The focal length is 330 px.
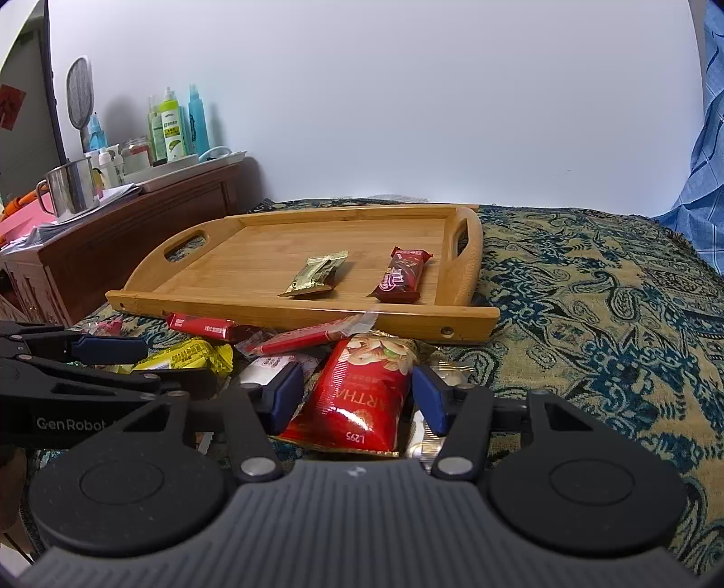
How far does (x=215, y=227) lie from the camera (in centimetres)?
44.8

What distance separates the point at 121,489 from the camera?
41 mm

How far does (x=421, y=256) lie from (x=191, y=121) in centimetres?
68.6

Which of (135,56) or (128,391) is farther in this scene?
(135,56)

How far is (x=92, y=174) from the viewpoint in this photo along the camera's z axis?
40.5 cm

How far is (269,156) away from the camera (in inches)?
28.00

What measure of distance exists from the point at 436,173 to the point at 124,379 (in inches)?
24.19

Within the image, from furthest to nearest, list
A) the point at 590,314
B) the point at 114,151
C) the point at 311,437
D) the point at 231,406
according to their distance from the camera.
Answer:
the point at 114,151, the point at 590,314, the point at 311,437, the point at 231,406

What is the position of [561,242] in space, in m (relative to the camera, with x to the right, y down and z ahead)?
(0.238, -0.054, 0.342)

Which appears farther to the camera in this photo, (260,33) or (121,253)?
(260,33)

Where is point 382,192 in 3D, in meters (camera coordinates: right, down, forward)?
(0.048, -0.193, 0.665)

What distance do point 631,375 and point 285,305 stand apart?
235mm

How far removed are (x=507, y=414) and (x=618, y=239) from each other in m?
0.422

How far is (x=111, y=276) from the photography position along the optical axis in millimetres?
418

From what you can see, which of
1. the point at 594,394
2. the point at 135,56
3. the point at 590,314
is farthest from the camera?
the point at 135,56

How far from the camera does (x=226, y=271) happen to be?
34.6 centimetres

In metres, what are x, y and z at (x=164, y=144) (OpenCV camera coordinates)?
(-0.484, -0.356, 0.684)

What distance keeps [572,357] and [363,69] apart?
61.2 centimetres

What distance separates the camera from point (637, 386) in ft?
0.480

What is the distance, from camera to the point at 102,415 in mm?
86

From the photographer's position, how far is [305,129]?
653 mm

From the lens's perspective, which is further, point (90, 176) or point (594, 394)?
point (90, 176)

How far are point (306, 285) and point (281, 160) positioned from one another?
1.778ft
